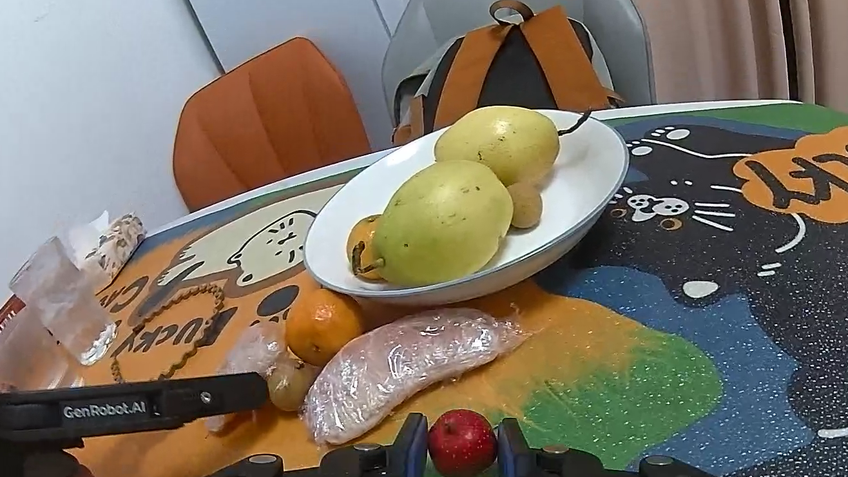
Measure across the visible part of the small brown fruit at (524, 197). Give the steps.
True size ≈ 2.8 cm
Opposite edges: (523, 181), (528, 228)
Size in pixels = √((528 − 523)² + (228 − 181)²) = 47 px
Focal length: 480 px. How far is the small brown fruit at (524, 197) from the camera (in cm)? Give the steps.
Distance from the camera = focal length × true size / size in pixels = 480 × 2.8 / 47 = 28.6 cm
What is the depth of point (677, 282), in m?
0.219
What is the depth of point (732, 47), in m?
1.107
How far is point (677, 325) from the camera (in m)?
0.201
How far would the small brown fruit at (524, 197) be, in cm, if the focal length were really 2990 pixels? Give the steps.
Distance from the camera = focal length × true size / size in pixels = 2990 × 2.8 / 47 = 178.1 cm
